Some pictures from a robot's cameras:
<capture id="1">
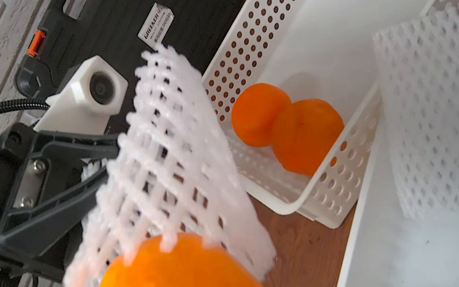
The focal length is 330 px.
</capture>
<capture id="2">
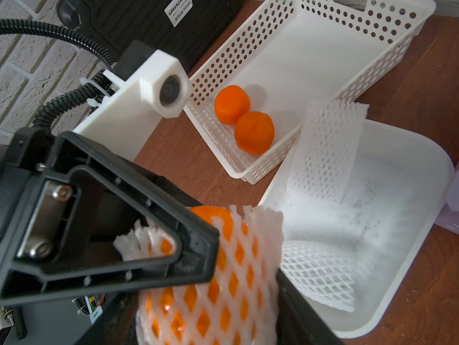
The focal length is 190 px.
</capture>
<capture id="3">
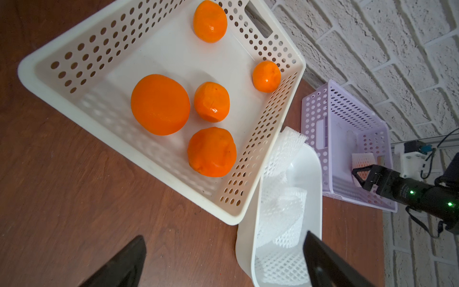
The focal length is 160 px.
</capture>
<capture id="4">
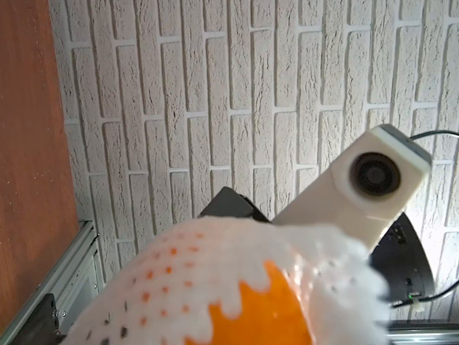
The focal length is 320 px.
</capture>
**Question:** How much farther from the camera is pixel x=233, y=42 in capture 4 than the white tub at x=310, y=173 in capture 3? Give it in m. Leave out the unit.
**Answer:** 0.265

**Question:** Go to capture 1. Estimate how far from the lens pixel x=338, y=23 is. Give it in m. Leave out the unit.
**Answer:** 0.459

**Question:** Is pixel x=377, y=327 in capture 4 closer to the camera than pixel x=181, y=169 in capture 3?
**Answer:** yes

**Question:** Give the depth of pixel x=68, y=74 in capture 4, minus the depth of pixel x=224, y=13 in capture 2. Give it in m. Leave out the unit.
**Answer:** 0.106

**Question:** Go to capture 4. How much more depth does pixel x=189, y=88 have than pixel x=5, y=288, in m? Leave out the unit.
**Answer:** 0.218

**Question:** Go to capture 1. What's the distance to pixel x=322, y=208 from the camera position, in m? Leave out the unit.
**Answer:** 0.303

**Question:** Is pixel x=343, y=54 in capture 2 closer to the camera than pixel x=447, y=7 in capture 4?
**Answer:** yes

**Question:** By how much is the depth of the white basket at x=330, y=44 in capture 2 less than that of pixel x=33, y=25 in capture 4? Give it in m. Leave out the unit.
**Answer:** 0.082

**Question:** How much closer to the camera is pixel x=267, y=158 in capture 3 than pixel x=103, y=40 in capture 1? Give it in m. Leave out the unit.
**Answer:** 0.268

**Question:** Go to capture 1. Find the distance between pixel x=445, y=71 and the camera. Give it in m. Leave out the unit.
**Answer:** 0.257

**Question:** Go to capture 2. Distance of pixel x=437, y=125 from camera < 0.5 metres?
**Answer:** yes

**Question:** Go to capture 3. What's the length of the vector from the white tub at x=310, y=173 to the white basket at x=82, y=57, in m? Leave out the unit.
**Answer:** 0.403

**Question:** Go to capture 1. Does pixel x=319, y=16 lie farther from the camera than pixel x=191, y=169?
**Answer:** yes

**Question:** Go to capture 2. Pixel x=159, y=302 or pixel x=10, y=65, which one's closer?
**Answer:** pixel x=159, y=302

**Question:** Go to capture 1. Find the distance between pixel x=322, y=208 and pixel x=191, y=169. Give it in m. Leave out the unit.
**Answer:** 0.226

